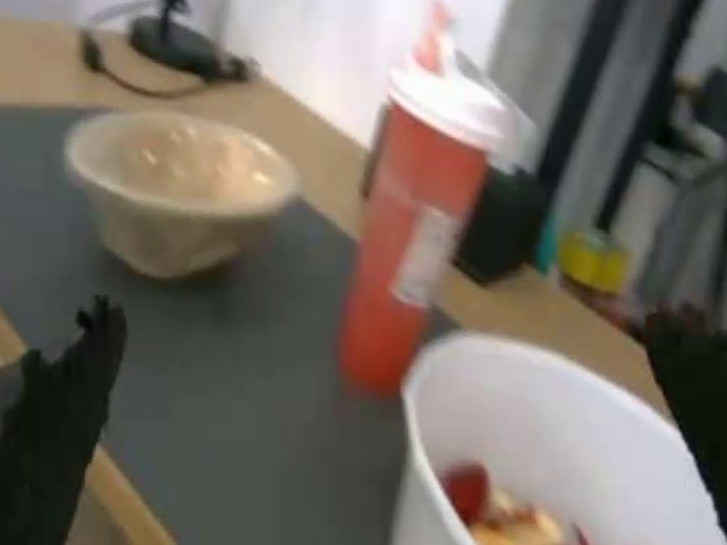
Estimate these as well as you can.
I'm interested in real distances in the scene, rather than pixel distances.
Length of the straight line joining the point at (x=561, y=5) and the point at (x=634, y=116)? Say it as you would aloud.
twenty inches

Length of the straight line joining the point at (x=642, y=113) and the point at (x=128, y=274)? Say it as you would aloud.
forty-eight inches

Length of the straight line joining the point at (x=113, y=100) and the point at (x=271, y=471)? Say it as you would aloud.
twenty-one inches

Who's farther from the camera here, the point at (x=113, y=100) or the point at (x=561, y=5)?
the point at (x=561, y=5)

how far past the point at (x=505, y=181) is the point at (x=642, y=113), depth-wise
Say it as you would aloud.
twenty-six inches

